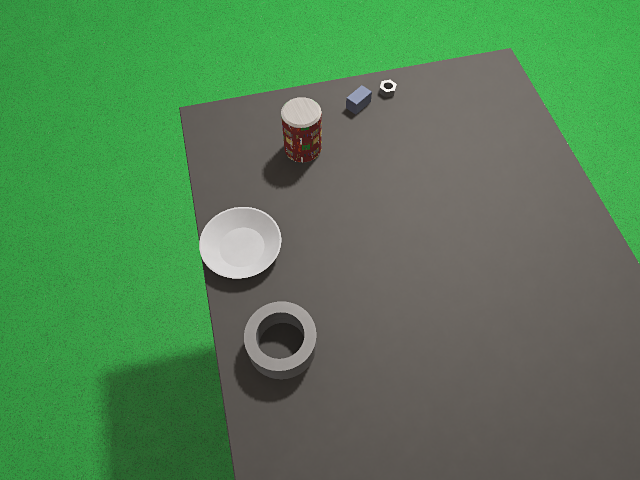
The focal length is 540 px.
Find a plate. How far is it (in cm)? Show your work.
Location: (240, 242)
Opposite edges: (199, 243), (280, 243)
Apparent size = 280 - 199 = 81 px
Physical size ~ 14.3 cm
Depth = focal length * physical size / apparent size = 540 * 14.3 / 81 = 95.3 cm
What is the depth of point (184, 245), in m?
1.88
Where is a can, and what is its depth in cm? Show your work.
Location: (302, 129)
Opposite edges: (300, 97), (302, 162)
Apparent size = sqrt((302 - 300)**2 + (162 - 97)**2) = 65 px
Physical size ~ 12.4 cm
Depth = focal length * physical size / apparent size = 540 * 12.4 / 65 = 103.0 cm
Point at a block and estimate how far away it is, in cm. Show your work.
Location: (358, 99)
Opposite edges: (348, 108), (369, 91)
Apparent size = sqrt((369 - 348)**2 + (108 - 91)**2) = 27 px
Physical size ~ 5.6 cm
Depth = focal length * physical size / apparent size = 540 * 5.6 / 27 = 112.0 cm
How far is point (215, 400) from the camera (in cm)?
161.8
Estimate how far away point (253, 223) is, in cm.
98.7
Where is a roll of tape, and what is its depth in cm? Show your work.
Location: (273, 318)
Opposite edges: (280, 301), (280, 378)
Apparent size = 378 - 301 = 77 px
Physical size ~ 12.0 cm
Depth = focal length * physical size / apparent size = 540 * 12.0 / 77 = 84.2 cm
